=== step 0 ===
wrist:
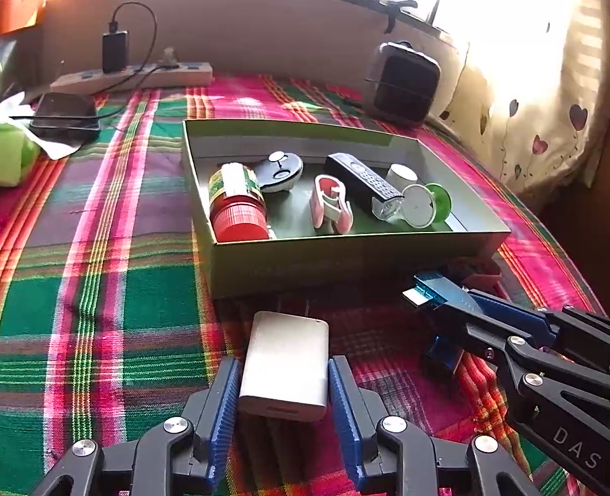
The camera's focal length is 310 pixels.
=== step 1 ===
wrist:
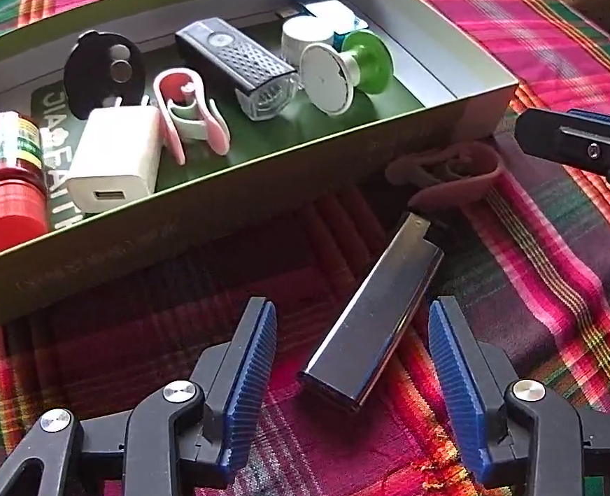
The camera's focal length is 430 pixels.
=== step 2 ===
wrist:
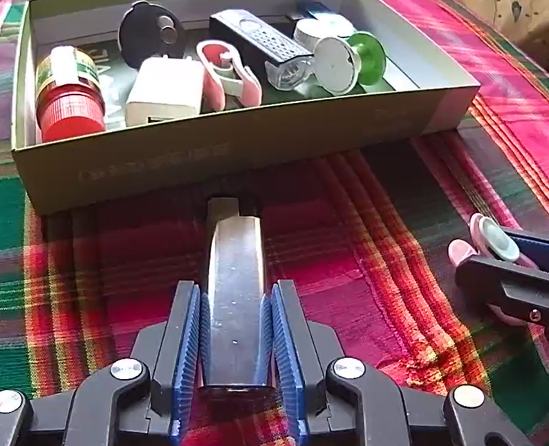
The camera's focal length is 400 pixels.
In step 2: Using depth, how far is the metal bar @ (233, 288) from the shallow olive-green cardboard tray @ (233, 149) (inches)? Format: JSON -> {"answer_in": 2.3}
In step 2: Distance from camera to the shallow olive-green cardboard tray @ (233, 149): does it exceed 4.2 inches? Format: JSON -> {"answer": true}
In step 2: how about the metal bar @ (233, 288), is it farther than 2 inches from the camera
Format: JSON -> {"answer": true}
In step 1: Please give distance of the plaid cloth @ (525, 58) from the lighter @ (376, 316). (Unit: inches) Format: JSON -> {"answer_in": 8.8}
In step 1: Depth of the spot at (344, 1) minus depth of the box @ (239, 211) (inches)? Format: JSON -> {"answer_in": 4.2}
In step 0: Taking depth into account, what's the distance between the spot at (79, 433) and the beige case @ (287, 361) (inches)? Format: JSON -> {"answer_in": 3.5}
